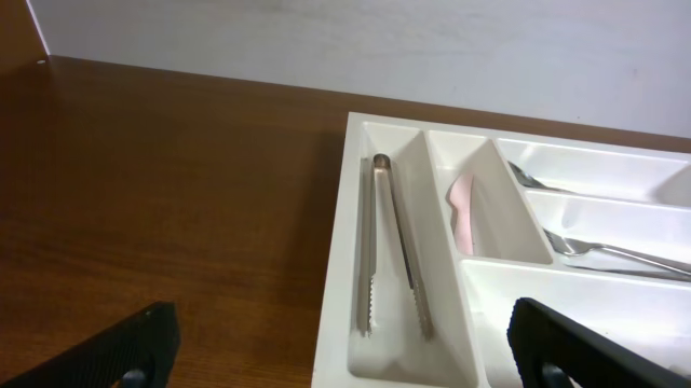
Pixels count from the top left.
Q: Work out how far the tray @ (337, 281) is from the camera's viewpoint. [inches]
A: Close to 9.0 in.
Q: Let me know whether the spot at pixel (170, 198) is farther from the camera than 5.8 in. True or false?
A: True.
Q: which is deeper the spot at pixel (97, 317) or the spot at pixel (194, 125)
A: The spot at pixel (194, 125), by depth.
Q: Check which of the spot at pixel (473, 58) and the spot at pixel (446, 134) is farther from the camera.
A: The spot at pixel (473, 58) is further.
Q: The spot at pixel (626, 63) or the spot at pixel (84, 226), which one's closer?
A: It looks like the spot at pixel (84, 226) is nearer.
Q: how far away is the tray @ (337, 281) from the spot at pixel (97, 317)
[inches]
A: Roughly 7.0 in.
